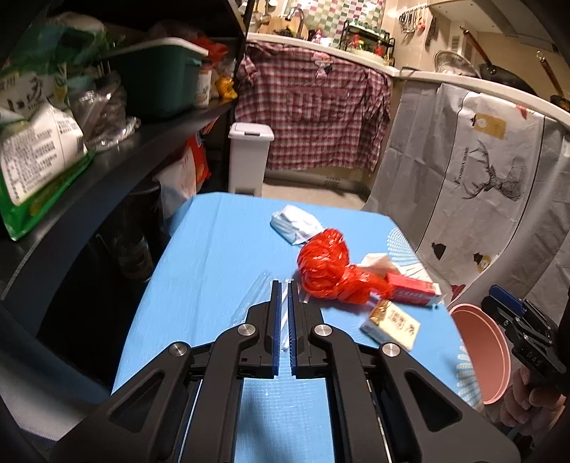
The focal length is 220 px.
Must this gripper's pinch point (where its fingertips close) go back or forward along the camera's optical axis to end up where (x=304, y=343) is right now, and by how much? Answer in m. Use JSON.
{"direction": "back", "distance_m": 0.056}

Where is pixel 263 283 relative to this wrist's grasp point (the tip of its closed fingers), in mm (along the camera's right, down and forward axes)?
(-30, 34, 156)

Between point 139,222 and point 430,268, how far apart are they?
34.62 inches

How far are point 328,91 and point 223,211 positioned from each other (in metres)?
0.907

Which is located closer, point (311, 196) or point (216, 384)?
point (216, 384)

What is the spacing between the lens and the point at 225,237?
346mm

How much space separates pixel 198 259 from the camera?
29.5 cm

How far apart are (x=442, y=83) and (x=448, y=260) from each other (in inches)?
26.71

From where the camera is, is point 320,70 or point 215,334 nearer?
point 215,334

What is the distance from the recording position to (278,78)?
86.6 centimetres

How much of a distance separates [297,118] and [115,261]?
0.999m

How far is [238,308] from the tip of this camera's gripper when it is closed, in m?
0.142

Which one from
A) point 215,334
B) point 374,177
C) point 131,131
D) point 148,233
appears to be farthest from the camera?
point 374,177

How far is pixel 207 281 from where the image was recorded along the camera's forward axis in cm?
26.9

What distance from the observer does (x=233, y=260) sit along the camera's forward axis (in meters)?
0.310

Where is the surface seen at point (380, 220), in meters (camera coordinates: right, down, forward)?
(0.229, -0.028, 0.494)

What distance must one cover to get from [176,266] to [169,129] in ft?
0.710

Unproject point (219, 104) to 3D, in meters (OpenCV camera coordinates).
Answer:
(-0.227, -0.444, 0.645)

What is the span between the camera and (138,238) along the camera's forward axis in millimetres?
350

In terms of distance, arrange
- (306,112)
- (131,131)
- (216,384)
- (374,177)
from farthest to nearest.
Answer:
(374,177) > (306,112) > (131,131) > (216,384)

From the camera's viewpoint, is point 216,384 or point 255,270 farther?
point 255,270

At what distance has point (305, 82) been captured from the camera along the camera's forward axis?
89.0 centimetres

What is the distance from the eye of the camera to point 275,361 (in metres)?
0.067

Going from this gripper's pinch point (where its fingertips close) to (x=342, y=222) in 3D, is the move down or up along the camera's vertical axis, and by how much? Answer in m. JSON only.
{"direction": "up", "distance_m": 0.055}

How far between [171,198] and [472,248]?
33.29 inches

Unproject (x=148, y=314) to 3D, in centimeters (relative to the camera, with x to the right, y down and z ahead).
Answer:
(-16.1, 9.7, 20.8)

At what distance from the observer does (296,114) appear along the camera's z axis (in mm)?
987
